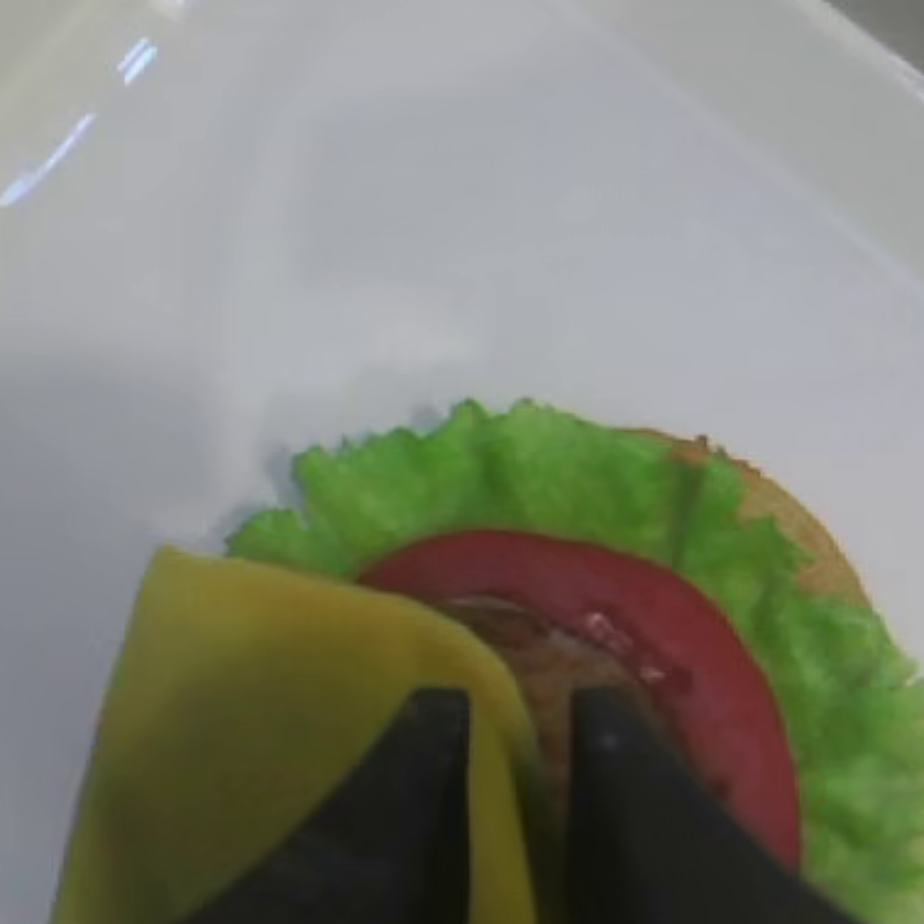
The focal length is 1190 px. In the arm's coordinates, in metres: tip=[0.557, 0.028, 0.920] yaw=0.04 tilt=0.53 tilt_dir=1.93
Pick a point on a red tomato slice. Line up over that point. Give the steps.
Red tomato slice: pixel (697, 653)
Going straight down, the gripper lands at: (598, 739)
Offset right in the picture ≈ 0.018 m
Offset up in the picture ≈ 0.014 m
Picture right, in the arm's axes = (cos(yaw), sin(yaw)) = (cos(0.04), sin(0.04)) = (0.999, 0.040)
Picture up, in the arm's axes = (-sin(yaw), cos(yaw)) = (-0.040, 0.999)
Move = offset right × picture right + offset up × picture up = 0.018 × (0.999, 0.040) + 0.014 × (-0.040, 0.999) = (0.017, 0.015) m
Goal = tip + move = (0.557, 0.028) + (0.017, 0.015) = (0.574, 0.043) m
Length of the move = √(0.017² + 0.015²) = 0.023 m
Already lined up (within 0.02 m)? 0.023 ≥ 0.02, so no
